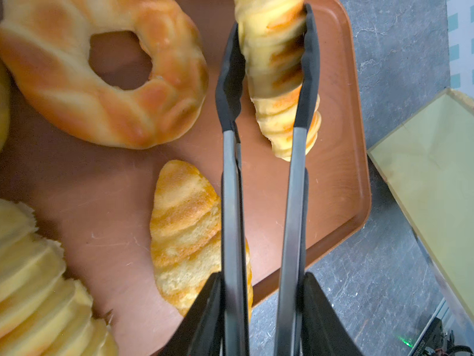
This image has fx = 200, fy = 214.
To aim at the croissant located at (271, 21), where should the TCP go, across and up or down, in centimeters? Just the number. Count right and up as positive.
(+0.8, +11.0)
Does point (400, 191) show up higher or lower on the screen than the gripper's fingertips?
higher
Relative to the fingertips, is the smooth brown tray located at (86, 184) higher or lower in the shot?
higher
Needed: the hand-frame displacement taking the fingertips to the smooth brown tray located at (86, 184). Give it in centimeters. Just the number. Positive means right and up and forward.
(-11.4, +2.2, +5.3)
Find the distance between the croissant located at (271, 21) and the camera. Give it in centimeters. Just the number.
12.3
